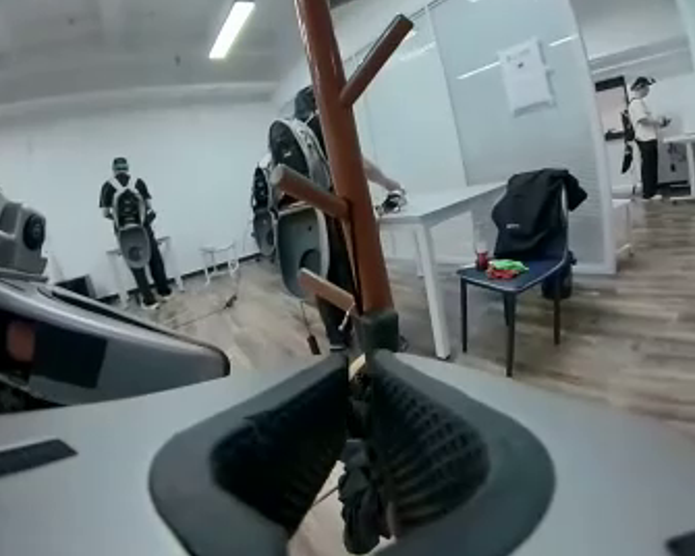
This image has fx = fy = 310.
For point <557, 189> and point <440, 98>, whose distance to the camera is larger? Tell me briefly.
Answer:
Point <440, 98>, I'd say.
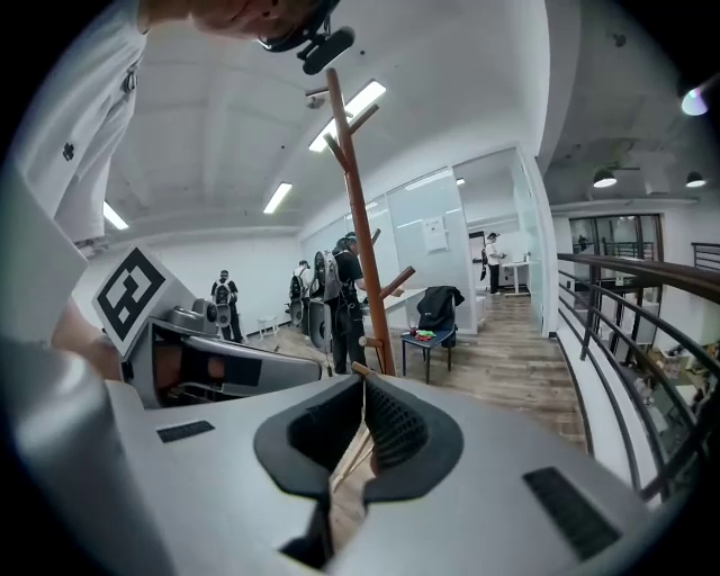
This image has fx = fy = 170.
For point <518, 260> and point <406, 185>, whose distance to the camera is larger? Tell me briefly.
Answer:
Point <518, 260>, I'd say.
